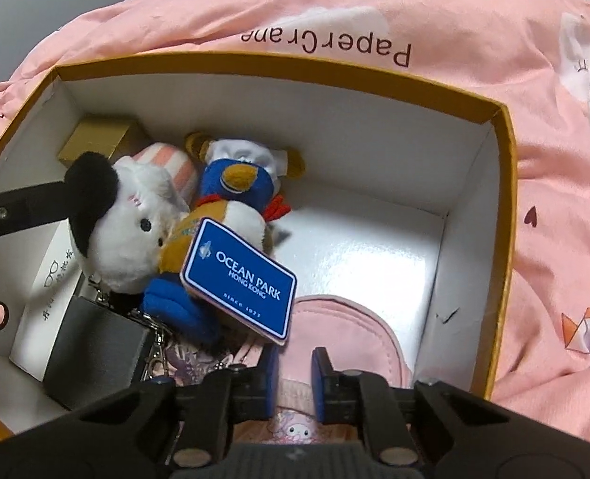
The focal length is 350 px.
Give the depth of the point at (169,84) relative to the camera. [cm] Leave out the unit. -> 20.2
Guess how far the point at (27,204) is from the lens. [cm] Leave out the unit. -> 12.8
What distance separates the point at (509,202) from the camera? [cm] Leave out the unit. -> 11.5
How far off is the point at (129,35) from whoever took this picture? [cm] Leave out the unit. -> 34.8
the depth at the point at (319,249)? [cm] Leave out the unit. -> 23.8
